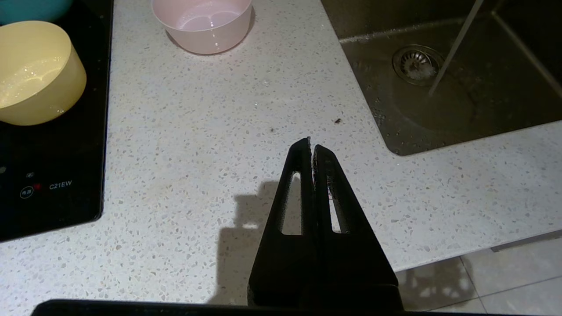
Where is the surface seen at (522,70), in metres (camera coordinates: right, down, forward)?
(0.511, -0.193, 0.603)

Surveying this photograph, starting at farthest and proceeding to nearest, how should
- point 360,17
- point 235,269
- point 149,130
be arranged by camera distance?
point 360,17 > point 149,130 > point 235,269

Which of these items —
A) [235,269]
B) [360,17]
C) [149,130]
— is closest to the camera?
[235,269]

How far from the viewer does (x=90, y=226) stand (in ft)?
0.89

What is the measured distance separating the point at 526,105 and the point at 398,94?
0.822 feet

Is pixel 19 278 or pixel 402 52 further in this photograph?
pixel 402 52

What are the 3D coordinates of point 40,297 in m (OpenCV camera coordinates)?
(-0.213, 0.121, 0.244)

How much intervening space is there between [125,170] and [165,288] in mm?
129

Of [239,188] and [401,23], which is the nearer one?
[239,188]

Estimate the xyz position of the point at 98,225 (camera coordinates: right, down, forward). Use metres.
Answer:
(-0.178, 0.063, 0.270)

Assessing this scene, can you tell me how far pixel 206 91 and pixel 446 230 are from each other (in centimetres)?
28.9

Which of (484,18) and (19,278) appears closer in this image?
(19,278)

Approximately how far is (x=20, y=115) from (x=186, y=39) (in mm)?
190

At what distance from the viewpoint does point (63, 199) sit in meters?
0.28

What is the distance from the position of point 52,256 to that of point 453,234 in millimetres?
366

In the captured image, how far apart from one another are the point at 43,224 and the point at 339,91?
1.081 ft

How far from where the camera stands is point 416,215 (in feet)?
0.85

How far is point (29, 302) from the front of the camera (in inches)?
9.57

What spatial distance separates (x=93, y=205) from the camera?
274mm

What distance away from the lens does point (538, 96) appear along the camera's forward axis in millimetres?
573

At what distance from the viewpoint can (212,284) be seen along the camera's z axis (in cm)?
24.3

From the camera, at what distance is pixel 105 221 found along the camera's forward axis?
271mm

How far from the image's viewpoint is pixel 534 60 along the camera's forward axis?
61.4 cm
